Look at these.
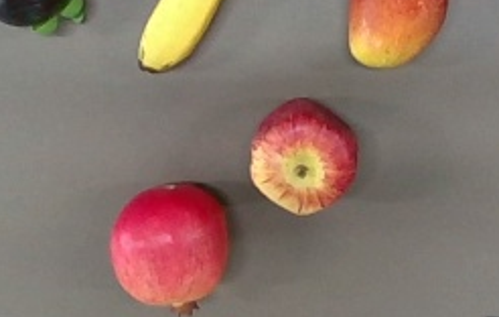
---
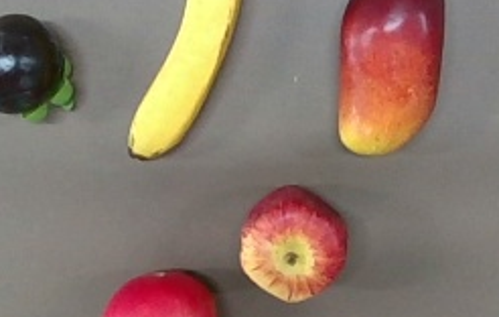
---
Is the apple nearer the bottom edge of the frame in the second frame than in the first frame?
yes
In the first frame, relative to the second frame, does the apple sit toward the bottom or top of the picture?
top
